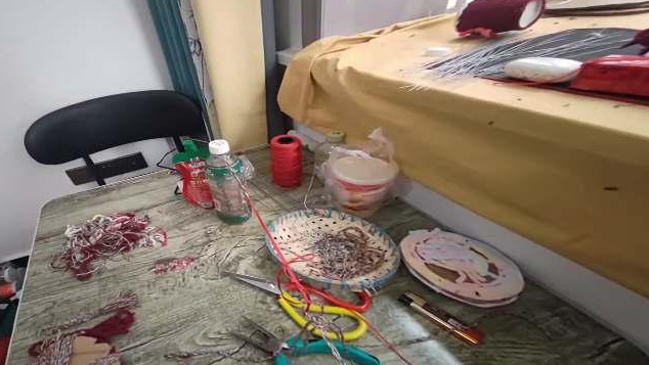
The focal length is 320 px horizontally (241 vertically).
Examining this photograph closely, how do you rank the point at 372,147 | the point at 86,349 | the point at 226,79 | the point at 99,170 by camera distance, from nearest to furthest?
the point at 86,349, the point at 372,147, the point at 226,79, the point at 99,170

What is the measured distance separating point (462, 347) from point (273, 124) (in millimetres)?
614

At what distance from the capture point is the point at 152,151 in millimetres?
979

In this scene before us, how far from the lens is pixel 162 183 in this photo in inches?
27.06

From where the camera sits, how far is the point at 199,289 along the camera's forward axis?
1.593 feet

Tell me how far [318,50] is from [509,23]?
0.905ft

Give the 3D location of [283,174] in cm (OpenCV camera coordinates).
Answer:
(-8.0, -2.1, 67.4)

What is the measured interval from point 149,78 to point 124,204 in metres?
0.527

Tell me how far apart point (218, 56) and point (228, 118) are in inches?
7.64

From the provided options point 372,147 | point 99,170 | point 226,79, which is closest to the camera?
point 372,147

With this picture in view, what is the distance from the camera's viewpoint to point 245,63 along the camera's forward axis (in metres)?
0.615

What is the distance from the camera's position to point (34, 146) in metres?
0.621

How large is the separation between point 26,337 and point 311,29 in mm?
812

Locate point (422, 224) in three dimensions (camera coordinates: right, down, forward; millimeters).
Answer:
(152, 91, 669)

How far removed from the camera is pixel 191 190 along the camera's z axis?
599 millimetres

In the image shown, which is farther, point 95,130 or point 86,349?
point 95,130

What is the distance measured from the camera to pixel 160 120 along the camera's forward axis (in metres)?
0.786

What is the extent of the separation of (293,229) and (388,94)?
323mm

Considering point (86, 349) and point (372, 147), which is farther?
point (372, 147)

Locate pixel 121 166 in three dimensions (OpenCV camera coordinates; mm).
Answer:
(-657, -59, 942)

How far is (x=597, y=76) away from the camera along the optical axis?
1.332ft

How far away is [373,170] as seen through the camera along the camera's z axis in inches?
20.88
